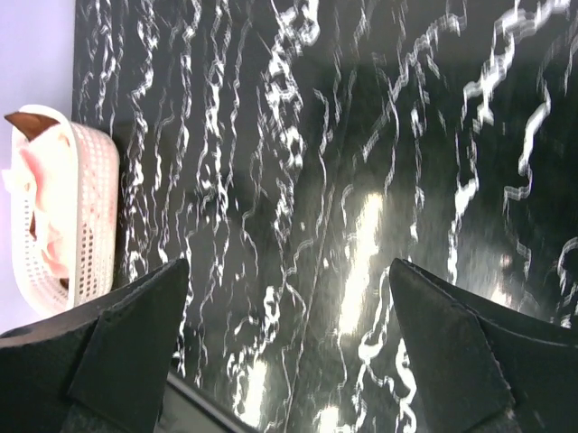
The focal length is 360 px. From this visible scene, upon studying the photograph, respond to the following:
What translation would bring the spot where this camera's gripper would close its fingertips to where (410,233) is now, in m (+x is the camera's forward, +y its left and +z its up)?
(0.184, -0.113, 0.007)

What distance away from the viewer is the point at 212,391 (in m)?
0.52

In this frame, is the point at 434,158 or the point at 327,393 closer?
the point at 434,158

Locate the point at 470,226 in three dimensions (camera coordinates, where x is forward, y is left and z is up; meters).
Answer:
(0.303, -0.154, -0.006)

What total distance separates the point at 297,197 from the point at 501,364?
337mm

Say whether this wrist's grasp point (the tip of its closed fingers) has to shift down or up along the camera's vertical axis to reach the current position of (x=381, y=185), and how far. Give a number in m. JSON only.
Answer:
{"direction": "up", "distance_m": 0.054}

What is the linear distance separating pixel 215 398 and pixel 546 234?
465mm

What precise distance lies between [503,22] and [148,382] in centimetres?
34.0

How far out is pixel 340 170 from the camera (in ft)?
1.21

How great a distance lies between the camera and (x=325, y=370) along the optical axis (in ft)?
1.31

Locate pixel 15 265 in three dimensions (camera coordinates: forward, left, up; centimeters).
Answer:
(69.0, 54.6, -8.9)

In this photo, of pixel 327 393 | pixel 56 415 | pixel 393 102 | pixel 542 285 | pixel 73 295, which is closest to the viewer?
pixel 56 415

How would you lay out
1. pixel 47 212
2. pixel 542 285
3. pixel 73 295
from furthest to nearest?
pixel 47 212 → pixel 73 295 → pixel 542 285

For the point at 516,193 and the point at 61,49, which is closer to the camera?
the point at 516,193

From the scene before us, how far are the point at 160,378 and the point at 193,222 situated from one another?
1.323 feet

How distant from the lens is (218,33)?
448 millimetres

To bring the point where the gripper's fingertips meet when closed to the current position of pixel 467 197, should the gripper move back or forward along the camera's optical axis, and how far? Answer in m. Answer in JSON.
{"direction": "forward", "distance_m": 0.153}

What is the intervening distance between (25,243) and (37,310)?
0.14 m

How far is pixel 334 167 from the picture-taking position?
0.37m

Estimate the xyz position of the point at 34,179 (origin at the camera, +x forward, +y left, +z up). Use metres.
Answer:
(0.600, 0.442, 0.071)

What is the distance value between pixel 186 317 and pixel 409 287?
0.47 metres

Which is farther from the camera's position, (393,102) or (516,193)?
(393,102)

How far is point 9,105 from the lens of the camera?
63.9 centimetres

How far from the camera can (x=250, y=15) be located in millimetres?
417

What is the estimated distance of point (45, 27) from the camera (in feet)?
2.13

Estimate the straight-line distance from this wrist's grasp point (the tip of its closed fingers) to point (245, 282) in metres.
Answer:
0.32

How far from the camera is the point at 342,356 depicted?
386 millimetres
